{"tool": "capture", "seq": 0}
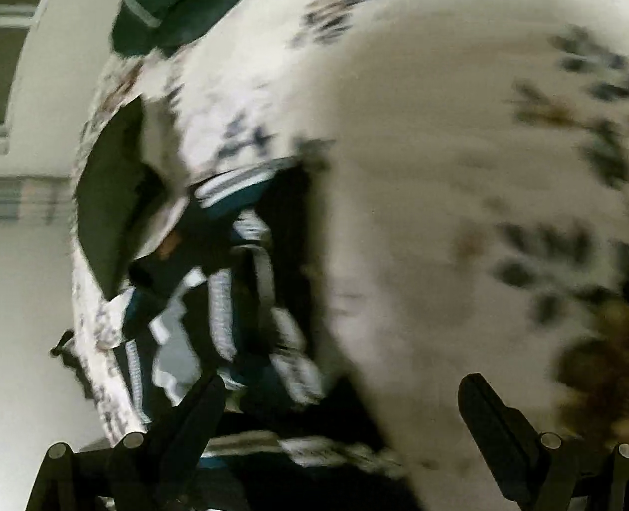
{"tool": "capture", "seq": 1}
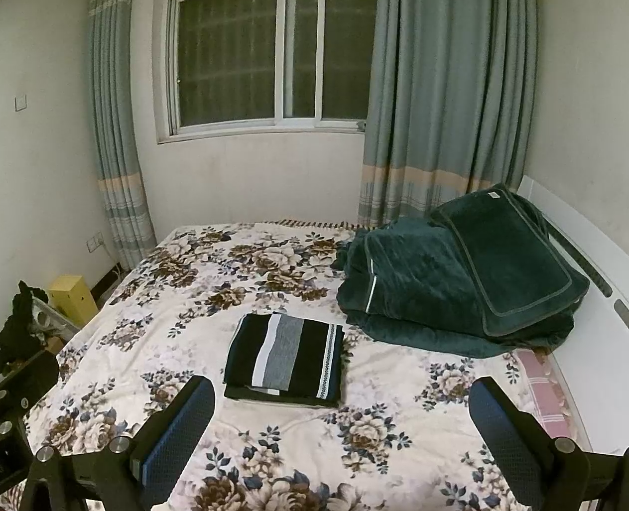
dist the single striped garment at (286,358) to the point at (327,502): 38.2 cm
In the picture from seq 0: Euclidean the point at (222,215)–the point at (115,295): 37.6 cm
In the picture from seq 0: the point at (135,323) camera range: 47.4 cm
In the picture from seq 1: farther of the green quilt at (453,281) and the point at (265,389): the green quilt at (453,281)
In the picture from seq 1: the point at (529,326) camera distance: 79.2 cm
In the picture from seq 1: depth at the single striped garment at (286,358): 76.2 cm
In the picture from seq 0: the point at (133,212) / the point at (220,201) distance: 20.8 cm
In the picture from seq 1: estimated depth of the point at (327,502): 52.0 cm
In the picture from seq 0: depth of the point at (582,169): 14.8 cm
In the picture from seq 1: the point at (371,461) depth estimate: 60.6 cm
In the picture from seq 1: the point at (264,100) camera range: 172.6 cm
